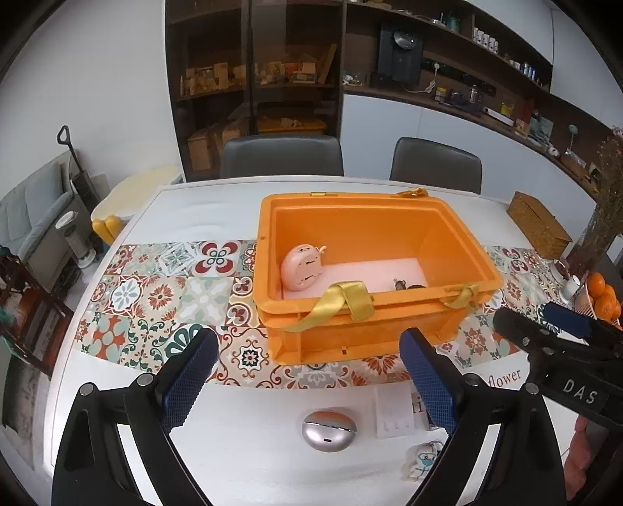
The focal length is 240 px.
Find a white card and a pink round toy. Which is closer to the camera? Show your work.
White card: pixel (393, 412), depth ≈ 24.3 cm
Pink round toy: pixel (303, 266), depth ≈ 34.2 cm
Compare the depths: 24.3 < 34.2
Answer: white card
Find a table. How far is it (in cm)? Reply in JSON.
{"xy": [187, 202], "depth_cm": 58.6}
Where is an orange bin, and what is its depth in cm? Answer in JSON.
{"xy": [373, 334], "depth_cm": 28.8}
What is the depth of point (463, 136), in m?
0.949
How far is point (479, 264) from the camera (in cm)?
25.9
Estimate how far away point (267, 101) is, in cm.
132.0
